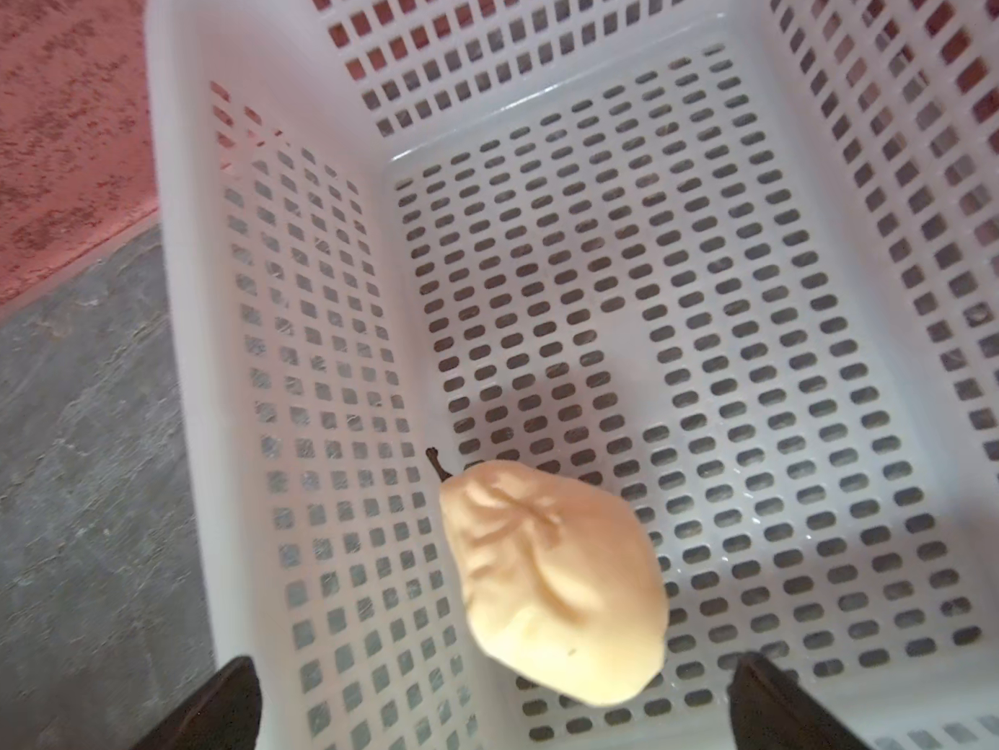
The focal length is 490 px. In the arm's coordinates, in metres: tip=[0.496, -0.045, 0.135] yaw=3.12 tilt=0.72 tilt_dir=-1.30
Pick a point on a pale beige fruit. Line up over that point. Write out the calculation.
Pale beige fruit: at (566, 605)
Spot straight below the gripper: (535, 633)
Offset right in the picture ≈ 0.010 m
Offset up in the picture ≈ 0.007 m
Picture right, in the arm's axes = (cos(yaw), sin(yaw)) = (cos(3.12), sin(3.12)) = (-1.000, 0.022)
Picture up, in the arm's axes = (-sin(yaw), cos(yaw)) = (-0.022, -1.000)
Move = offset right × picture right + offset up × picture up = 0.010 × (-1.000, 0.022) + 0.007 × (-0.022, -1.000) = (-0.010, -0.007) m
Target = tip + move = (0.496, -0.045) + (-0.010, -0.007) = (0.486, -0.052) m
Distance to move = √((-0.010)² + (-0.007)²) = 0.012 m
Lined up before the move (within 0.02 m)? 0.012 < 0.02, so yes
